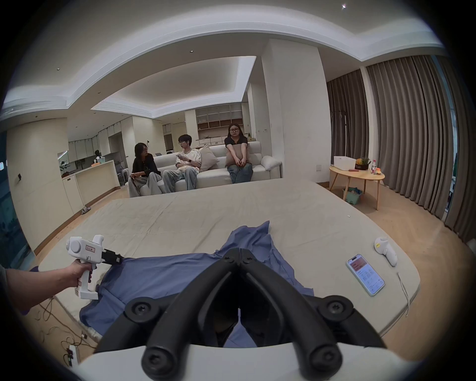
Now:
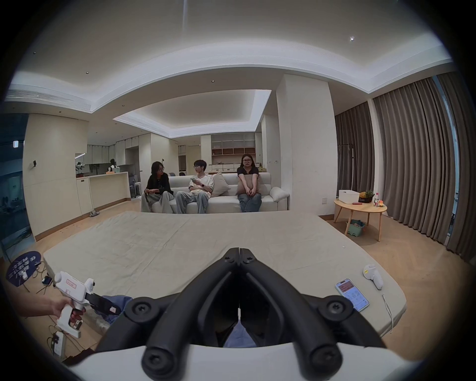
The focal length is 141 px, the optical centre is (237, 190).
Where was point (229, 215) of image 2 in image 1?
[219, 188]
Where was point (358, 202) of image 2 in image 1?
[354, 169]
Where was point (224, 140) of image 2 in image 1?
[209, 113]
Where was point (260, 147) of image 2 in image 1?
[247, 117]
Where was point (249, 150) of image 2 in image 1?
[236, 121]
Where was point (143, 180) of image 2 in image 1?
[129, 165]
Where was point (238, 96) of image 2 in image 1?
[221, 66]
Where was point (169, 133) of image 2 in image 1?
[151, 113]
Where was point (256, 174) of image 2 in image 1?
[245, 143]
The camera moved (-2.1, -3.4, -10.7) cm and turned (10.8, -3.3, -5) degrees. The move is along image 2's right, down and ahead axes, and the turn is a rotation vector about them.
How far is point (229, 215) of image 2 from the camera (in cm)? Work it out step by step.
Match in image 1: (219, 188)
Lens distortion: small
Without the rotation = (219, 188) rotated by (-10.8, 3.3, 5) degrees = (226, 214)
Disparity in x = 226 - 229 = -3 px, too small to triangulate
Depth by eye ~ 121.0 cm
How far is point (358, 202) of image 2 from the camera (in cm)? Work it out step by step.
Match in image 1: (354, 169)
Lens distortion: too large to triangulate
Depth by eye ~ 140.3 cm
